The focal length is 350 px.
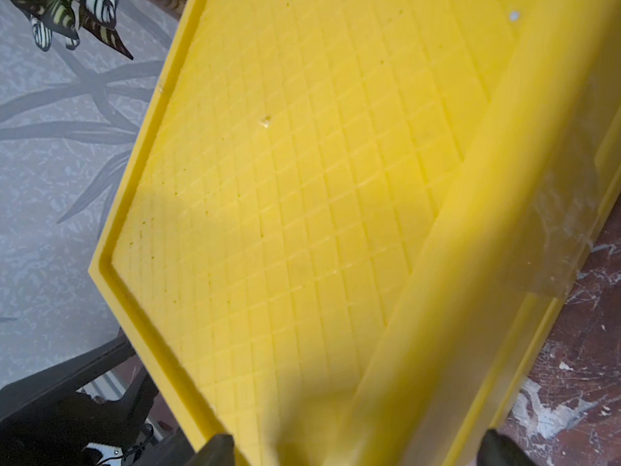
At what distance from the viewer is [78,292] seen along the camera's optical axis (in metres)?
0.69

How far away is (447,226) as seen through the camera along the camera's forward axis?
0.07m

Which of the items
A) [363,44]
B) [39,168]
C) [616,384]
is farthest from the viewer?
[39,168]

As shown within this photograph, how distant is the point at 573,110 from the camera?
0.229 ft

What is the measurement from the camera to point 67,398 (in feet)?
0.61

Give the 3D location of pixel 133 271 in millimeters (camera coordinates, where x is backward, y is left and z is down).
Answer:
(-179, 82, 18)

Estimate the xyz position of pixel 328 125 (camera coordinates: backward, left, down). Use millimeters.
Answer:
(-112, -7, -31)

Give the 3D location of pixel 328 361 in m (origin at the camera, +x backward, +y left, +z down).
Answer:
(-0.096, -0.005, 0.033)

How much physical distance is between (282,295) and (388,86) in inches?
2.61

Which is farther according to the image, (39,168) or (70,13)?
(39,168)

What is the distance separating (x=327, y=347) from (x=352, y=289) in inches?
0.66

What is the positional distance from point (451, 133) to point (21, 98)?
27.66 inches

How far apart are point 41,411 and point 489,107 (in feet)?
0.72

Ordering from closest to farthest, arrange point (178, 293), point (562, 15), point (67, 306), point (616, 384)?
point (562, 15) < point (178, 293) < point (616, 384) < point (67, 306)

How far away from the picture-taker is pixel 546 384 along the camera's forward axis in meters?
0.23

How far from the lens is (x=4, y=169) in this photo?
23.45 inches

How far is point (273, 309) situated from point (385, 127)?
0.06 metres

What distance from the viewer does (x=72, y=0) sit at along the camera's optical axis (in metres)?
0.40

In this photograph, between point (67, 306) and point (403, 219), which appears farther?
point (67, 306)

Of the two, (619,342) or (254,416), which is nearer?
(254,416)

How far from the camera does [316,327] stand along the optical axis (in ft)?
0.33

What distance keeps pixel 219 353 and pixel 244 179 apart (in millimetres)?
59

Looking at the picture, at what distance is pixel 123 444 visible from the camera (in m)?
0.21
